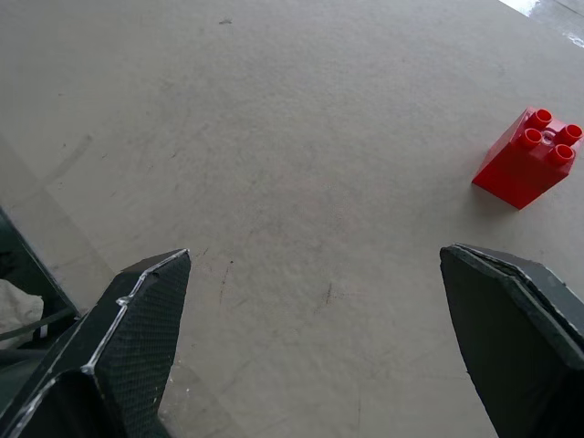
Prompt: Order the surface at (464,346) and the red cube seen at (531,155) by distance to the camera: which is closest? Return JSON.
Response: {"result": "surface at (464,346)"}

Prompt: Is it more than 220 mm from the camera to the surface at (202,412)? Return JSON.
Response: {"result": false}

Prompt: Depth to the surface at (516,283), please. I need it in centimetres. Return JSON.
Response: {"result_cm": 7.0}

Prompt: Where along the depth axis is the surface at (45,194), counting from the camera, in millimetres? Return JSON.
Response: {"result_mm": 189}

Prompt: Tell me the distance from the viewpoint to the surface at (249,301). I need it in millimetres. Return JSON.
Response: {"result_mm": 169}

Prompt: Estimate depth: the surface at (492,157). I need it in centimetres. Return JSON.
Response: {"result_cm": 19.0}

